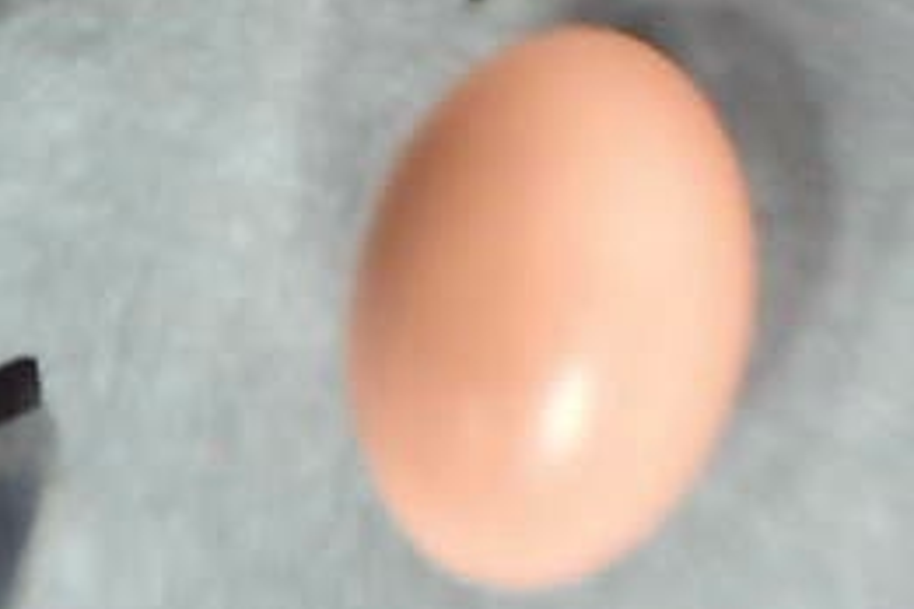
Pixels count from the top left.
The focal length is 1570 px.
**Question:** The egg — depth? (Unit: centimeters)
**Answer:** Approximately 15.8 centimeters.

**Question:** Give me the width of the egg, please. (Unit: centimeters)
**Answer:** It's about 4.2 centimeters across.

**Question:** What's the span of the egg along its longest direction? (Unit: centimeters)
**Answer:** It's 5.9 centimeters long.

